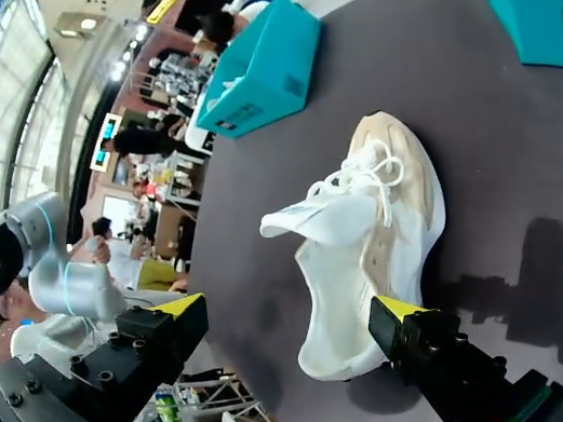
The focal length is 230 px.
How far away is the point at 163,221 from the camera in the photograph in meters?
2.425

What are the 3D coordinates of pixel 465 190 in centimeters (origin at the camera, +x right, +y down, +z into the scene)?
(19.1, -2.3, 18.0)

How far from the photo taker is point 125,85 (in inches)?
156.39

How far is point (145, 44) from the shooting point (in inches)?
144.24

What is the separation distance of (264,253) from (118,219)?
620.8cm

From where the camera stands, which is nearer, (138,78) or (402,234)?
(402,234)

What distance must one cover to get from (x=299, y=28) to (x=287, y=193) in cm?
39.6

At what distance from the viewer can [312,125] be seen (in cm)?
40.3

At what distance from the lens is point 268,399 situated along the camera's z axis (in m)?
0.353

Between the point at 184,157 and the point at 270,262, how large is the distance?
251.9 centimetres

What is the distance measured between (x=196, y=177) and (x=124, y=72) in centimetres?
416.9

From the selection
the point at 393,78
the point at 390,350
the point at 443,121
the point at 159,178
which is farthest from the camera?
the point at 159,178

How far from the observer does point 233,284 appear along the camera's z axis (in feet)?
1.783

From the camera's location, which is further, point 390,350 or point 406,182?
point 406,182

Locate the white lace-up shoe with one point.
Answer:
(371,243)

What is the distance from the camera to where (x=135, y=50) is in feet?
11.840

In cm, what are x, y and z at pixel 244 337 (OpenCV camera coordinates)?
(-8.7, 29.2, 46.5)

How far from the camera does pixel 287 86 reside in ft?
1.318
